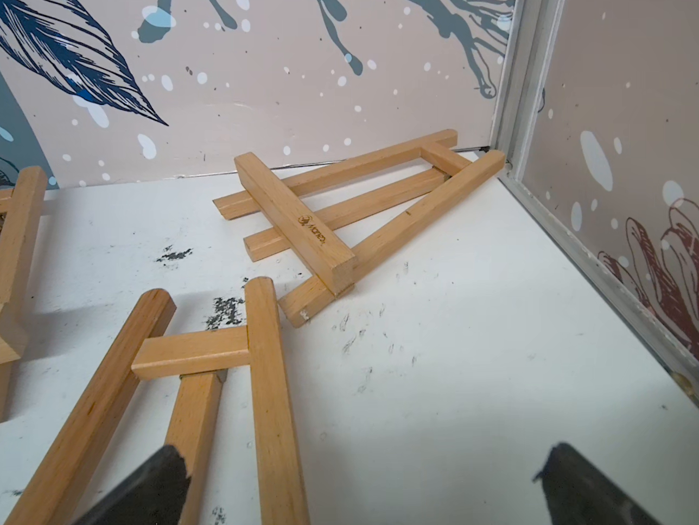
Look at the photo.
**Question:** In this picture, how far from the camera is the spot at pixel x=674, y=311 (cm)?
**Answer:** It's 28.8 centimetres away.

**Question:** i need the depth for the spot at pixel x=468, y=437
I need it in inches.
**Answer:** Maybe 7.8 inches.

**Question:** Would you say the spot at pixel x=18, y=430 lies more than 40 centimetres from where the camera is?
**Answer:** No.

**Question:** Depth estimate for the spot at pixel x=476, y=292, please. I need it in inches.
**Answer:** It's 11.0 inches away.

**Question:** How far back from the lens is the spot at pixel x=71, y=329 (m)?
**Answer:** About 0.268 metres.

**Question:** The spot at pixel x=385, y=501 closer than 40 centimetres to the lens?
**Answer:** Yes.

